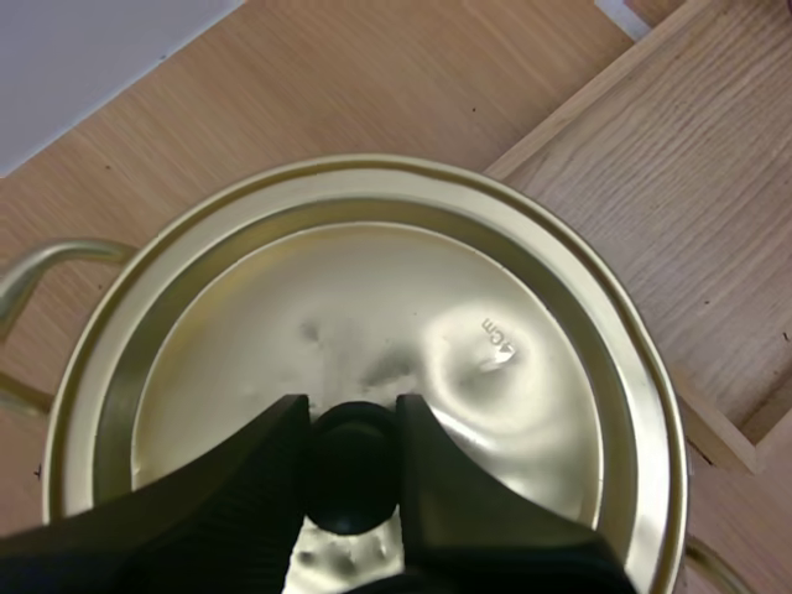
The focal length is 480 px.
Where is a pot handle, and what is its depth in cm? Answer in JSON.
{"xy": [37, 265], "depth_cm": 12.2}
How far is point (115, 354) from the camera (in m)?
0.133
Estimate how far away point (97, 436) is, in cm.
13.1
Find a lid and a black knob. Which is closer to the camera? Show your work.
Lid: pixel (373, 298), depth ≈ 14.1 cm
Black knob: pixel (353, 475), depth ≈ 11.6 cm
Depths: 11.6 < 14.1
Answer: black knob
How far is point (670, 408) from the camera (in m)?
0.132
